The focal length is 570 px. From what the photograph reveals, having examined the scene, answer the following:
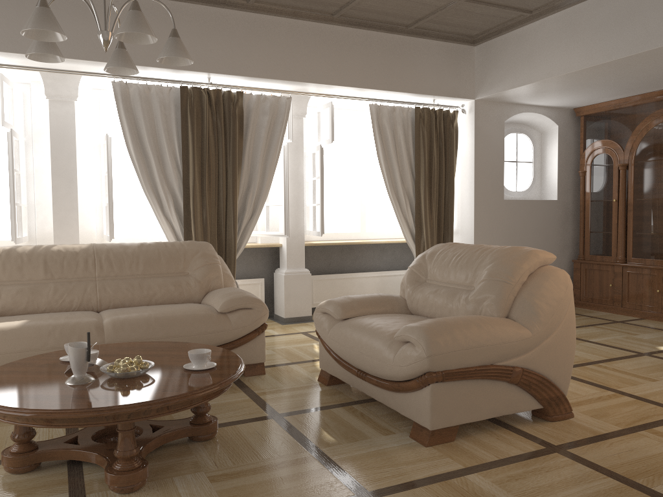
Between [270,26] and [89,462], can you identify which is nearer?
[89,462]

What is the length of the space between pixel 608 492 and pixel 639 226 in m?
4.48

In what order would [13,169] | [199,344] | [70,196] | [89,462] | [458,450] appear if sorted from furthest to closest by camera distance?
[70,196], [13,169], [199,344], [458,450], [89,462]

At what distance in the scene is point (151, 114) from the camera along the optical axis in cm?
486

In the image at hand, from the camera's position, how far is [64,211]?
4908 mm

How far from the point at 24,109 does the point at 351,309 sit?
369 cm

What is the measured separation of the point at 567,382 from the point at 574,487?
851mm

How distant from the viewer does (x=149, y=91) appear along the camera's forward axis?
4840 millimetres

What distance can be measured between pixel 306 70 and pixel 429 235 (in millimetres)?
2076

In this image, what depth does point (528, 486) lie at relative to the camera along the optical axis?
2.28 meters

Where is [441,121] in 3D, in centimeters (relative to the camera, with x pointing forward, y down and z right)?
(605, -134, 116)

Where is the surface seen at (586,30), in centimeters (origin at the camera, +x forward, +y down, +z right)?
(479, -182, 213)

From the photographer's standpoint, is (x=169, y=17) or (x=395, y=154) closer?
(x=169, y=17)

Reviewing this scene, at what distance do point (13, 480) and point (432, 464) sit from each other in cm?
176

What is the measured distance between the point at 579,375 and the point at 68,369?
3.12m

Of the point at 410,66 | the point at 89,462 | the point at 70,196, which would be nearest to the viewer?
the point at 89,462

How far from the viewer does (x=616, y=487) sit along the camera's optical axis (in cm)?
226

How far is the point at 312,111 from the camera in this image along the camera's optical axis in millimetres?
6130

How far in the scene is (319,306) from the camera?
3695mm

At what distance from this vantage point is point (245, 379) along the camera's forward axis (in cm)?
382

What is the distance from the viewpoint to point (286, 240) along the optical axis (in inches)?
228

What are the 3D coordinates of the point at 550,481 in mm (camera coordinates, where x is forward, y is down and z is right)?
(2318, 942, 885)

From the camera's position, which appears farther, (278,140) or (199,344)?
(278,140)
